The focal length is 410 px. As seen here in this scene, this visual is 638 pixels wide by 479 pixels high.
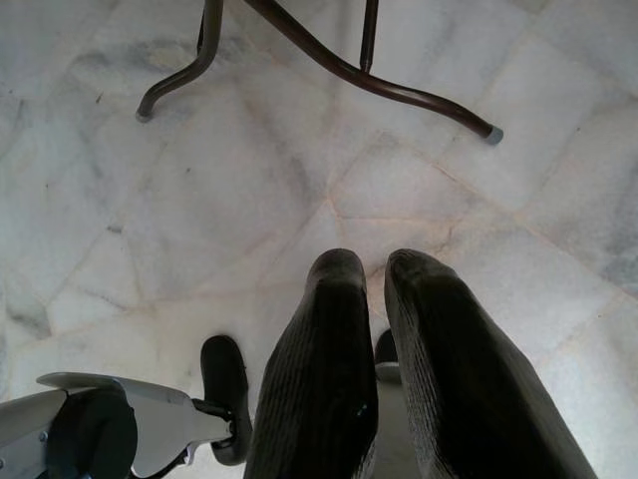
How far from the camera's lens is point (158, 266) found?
2.367 ft

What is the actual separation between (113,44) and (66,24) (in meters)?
0.15

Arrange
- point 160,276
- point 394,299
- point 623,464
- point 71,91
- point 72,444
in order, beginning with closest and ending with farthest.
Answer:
point 394,299 < point 72,444 < point 623,464 < point 160,276 < point 71,91

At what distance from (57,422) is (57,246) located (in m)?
0.59

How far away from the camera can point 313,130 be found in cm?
70.1

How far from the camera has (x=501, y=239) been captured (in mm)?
611

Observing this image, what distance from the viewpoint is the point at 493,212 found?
61.9 cm

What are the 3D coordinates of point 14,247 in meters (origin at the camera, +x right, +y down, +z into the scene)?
(-0.613, 0.025, 0.807)

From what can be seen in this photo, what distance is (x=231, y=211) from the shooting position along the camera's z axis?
70.9 cm

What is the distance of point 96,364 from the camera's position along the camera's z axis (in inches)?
28.20

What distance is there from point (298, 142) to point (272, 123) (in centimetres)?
6.3

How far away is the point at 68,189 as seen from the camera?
80.2 cm

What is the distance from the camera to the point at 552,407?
0.06 metres

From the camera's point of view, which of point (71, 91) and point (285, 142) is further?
point (71, 91)

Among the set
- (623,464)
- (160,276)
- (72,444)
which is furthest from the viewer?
(160,276)

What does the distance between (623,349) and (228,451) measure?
0.60 m

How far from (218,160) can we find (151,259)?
220 millimetres

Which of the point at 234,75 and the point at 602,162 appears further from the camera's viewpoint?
the point at 234,75

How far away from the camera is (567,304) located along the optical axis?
1.900ft

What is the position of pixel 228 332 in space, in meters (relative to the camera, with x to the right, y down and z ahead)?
(-0.148, 0.163, 0.670)

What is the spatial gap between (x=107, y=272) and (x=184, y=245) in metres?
0.17

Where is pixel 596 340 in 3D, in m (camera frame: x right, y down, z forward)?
(0.400, 0.150, 0.564)

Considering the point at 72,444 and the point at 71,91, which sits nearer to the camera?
the point at 72,444
